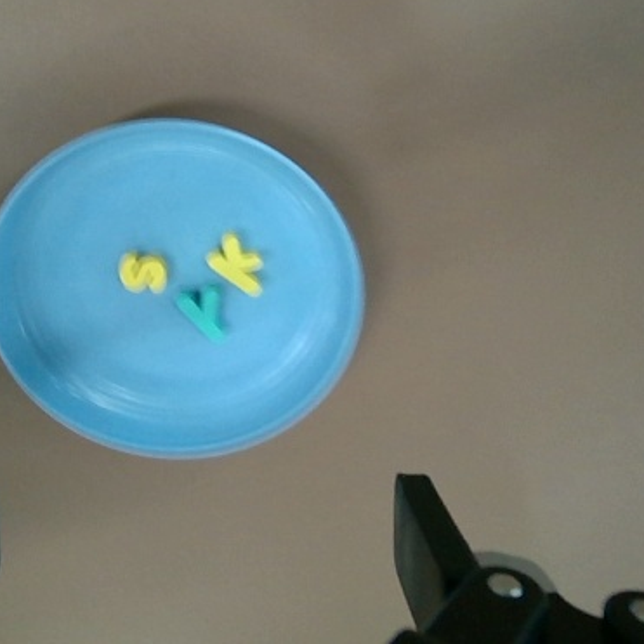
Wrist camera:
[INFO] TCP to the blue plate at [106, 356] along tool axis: 0.218 meters
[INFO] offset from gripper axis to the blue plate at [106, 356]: 0.067 meters to the left / 0.026 meters down
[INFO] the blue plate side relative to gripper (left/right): Left
